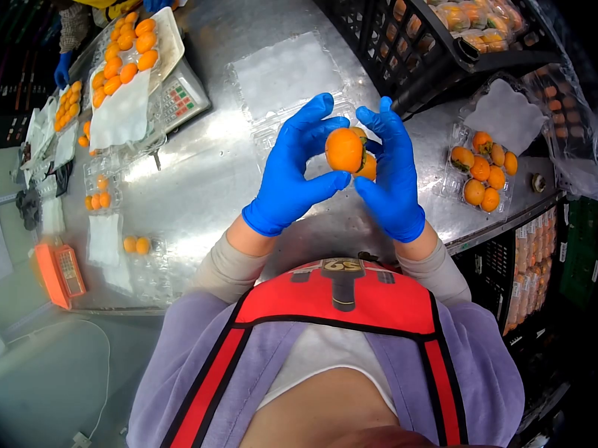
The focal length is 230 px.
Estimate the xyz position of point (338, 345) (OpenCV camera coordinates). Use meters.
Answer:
(0.041, 0.117, 0.198)

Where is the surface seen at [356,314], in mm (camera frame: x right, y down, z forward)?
(58, 89, 213)

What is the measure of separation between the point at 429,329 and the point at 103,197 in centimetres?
78.3

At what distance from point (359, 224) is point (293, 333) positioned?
30.8 cm

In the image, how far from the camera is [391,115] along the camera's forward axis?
189 mm

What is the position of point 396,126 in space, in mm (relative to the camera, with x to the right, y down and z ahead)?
(97, -93, 195)

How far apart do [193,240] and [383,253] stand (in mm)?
438

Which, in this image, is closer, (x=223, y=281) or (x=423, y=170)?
(x=223, y=281)

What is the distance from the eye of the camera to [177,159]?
0.48 m

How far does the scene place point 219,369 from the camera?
6.67 inches

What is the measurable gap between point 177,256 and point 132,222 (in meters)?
0.17

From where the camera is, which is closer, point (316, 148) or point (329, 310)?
point (329, 310)

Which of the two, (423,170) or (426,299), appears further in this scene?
(423,170)

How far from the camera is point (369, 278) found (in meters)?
0.26

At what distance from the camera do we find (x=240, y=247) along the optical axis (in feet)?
0.92

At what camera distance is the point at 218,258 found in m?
0.30

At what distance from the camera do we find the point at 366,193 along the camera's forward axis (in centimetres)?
23.7

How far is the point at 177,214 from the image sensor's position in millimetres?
504

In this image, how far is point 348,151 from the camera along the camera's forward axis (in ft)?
0.72

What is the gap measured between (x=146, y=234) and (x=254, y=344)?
0.50 meters

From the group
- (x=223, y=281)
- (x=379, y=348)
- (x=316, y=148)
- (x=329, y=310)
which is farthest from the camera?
(x=223, y=281)

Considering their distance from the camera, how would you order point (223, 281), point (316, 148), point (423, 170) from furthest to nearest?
point (423, 170)
point (223, 281)
point (316, 148)

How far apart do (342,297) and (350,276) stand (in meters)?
0.05
